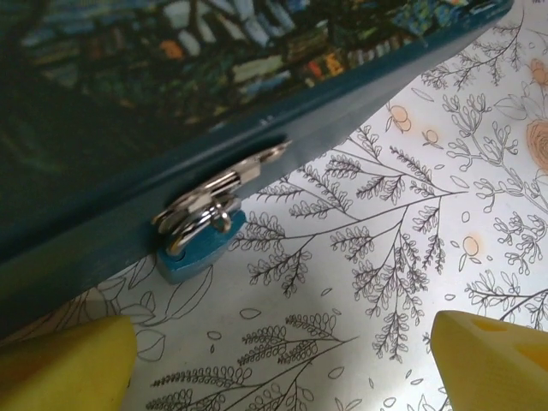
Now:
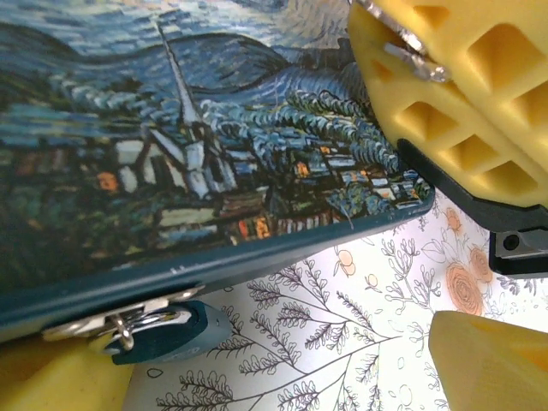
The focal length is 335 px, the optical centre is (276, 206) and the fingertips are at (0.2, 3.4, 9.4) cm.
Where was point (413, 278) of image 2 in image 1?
[482, 135]
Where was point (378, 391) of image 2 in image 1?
[438, 241]
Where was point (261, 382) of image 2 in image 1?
[312, 225]
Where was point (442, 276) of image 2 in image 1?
[520, 134]
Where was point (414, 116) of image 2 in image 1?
out of view
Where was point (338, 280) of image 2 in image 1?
[391, 135]
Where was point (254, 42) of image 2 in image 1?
out of view
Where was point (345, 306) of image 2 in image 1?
[400, 161]
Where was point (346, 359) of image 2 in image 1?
[402, 209]
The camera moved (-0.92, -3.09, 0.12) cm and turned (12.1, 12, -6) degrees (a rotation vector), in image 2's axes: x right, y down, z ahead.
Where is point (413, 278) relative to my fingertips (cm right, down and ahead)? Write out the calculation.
Same point in image 1: (482, 135)
Lens distortion: small
Without the rotation = (482, 135) rotated by (-12.1, -12, 6) degrees = (395, 226)
Parallax in y = 226 - 278 = -52 px
Pixels from centre = 226 - 206 = 20 px
Depth = (focal length * move down - pixels from centre * move ahead) / parallax = (335 * (-3.09) - 20 * 0.12) / (-52) = (-1035.15 - 2.4) / (-52) = -1037.55 / (-52) = 20.0 cm
Right of the camera = (x - centre x) * depth / focal length = (413 - 276) * 20.0 / 335 = 8.2 cm
Down from the camera = (y - centre y) * depth / focal length = (278 - 206) * 20.0 / 335 = 4.3 cm
Offset = (right, down, depth) - fingertips = (8.2, 4.3, 20.0) - (0.2, 3.4, 9.4) = (8.0, 0.9, 10.6) cm
Between the fingers? no
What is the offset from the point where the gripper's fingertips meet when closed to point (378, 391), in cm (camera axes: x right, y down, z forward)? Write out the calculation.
Same point in image 1: (438, 241)
Lens distortion: small
Without the rotation = (438, 241) rotated by (-12.1, -12, 6) degrees = (356, 323)
Parallax in y = 323 - 391 = -68 px
Pixels from centre = 323 - 206 = 117 px
Depth = (focal length * move down - pixels from centre * move ahead) / parallax = (335 * (-3.09) - 117 * 0.12) / (-68) = (-1035.15 - 14.04) / (-68) = -1049.19 / (-68) = 15.4 cm
Right of the camera = (x - centre x) * depth / focal length = (378 - 276) * 15.4 / 335 = 4.7 cm
Down from the camera = (y - centre y) * depth / focal length = (391 - 206) * 15.4 / 335 = 8.5 cm
Offset = (right, down, depth) - fingertips = (4.7, 8.5, 15.4) - (0.2, 3.4, 9.4) = (4.5, 5.1, 6.0) cm
Between the fingers? no
